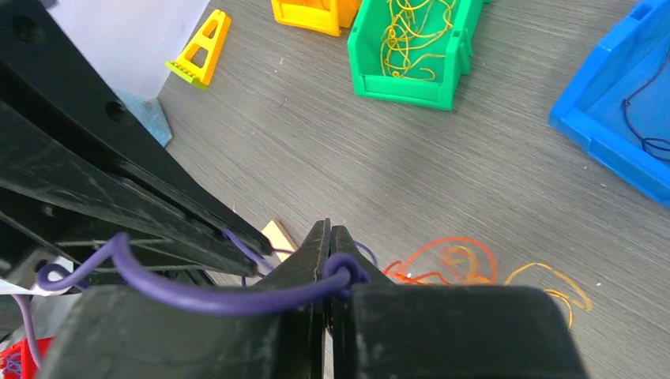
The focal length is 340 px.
Who's farther from the camera here, the spot at [610, 197] or the spot at [84, 80]?

spot at [610, 197]

The spot at [600, 53] further away than the spot at [569, 297]?

no

The spot at [589, 330] is how far from the spot at [610, 197] in cm? Number only.

12.2

